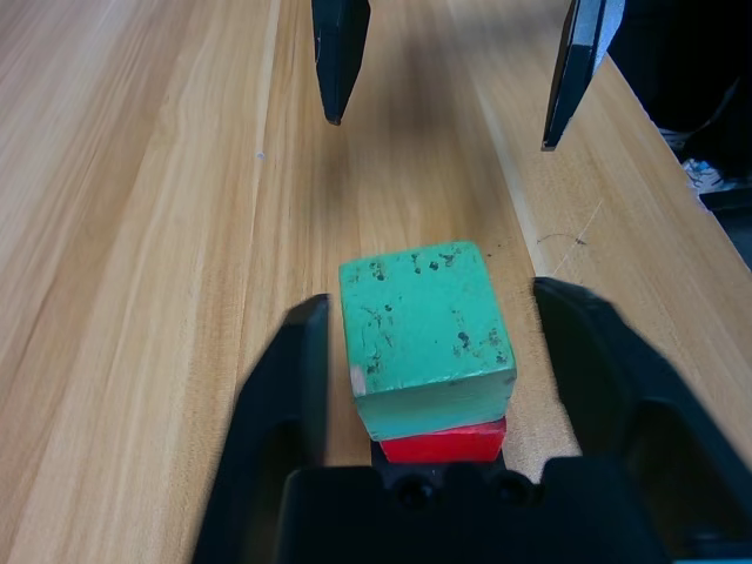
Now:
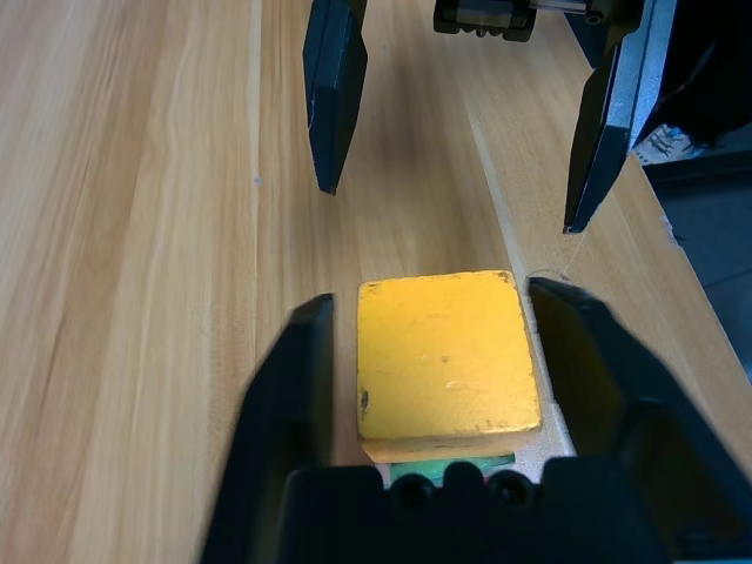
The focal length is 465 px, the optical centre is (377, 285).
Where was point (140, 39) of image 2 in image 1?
[162, 39]
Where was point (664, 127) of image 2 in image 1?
[691, 162]
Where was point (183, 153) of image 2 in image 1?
[191, 133]
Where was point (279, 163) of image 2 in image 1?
[284, 140]
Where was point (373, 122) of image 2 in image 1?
[380, 103]
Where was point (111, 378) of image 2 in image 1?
[92, 339]
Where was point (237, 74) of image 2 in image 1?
[250, 65]
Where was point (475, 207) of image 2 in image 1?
[483, 176]
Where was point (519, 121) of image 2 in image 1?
[531, 98]
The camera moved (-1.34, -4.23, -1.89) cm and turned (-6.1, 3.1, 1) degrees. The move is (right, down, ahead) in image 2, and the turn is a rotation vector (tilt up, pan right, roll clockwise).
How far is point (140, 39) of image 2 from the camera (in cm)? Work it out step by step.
Same point in image 1: (162, 39)
Lens distortion: small
Without the rotation = (162, 39) rotated by (6.1, -3.1, -1) degrees = (110, -32)
Parallax in y = -32 - 39 = -71 px
Pixels from centre = -32 - 285 = -317 px
Depth = (focal length · move down - pixels from centre · move ahead) / parallax = (465 · (-4.23) - (-317) · (-1.89)) / (-71) = (-1966.95 - 599.13) / (-71) = -2566.08 / (-71) = 36.1 cm
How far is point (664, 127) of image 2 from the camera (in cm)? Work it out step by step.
Same point in image 1: (691, 162)
Lens distortion: small
Without the rotation = (691, 162) rotated by (6.1, -3.1, -1) degrees = (663, 107)
Parallax in y = 107 - 127 = -20 px
Pixels from centre = 107 - 285 = -178 px
Depth = (focal length · move down - pixels from centre · move ahead) / parallax = (465 · (-4.23) - (-178) · (-1.89)) / (-20) = (-1966.95 - 336.42) / (-20) = -2303.37 / (-20) = 115.2 cm
